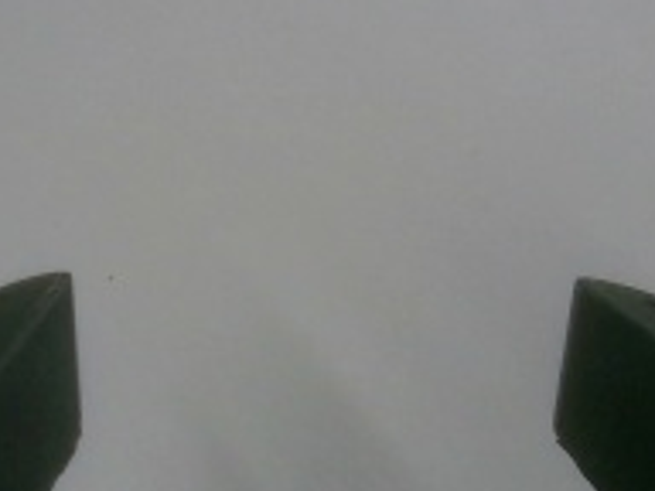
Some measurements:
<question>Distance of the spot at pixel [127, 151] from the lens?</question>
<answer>24.4 cm</answer>
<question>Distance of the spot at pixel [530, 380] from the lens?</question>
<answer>20.9 cm</answer>
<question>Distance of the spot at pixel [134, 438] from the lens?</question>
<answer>18.9 cm</answer>
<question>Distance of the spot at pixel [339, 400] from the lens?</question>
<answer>20.0 cm</answer>
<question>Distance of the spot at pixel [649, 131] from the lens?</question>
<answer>26.7 cm</answer>
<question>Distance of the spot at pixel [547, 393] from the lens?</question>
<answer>20.6 cm</answer>
